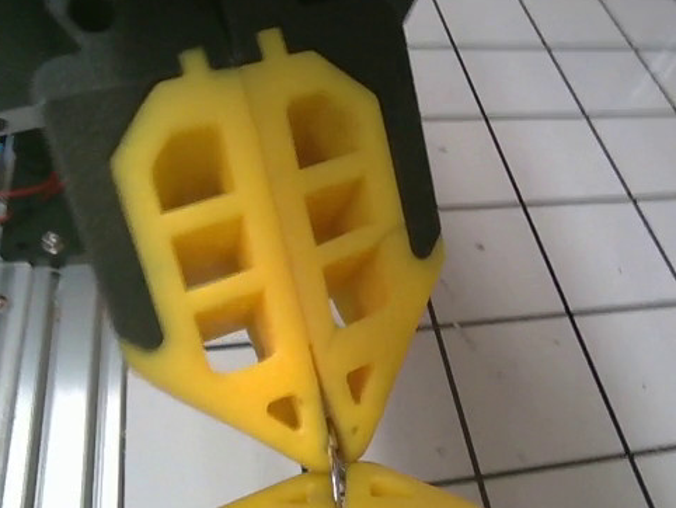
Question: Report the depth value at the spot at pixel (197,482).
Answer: 29.3 centimeters

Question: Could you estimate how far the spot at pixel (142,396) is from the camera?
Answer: 31.6 centimeters

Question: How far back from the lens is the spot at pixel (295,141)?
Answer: 8.7 centimeters

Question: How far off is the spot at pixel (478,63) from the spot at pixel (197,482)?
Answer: 44.9 centimeters

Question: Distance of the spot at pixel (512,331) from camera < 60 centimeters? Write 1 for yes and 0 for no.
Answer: 1

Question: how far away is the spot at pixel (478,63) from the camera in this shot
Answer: 54.5 centimeters

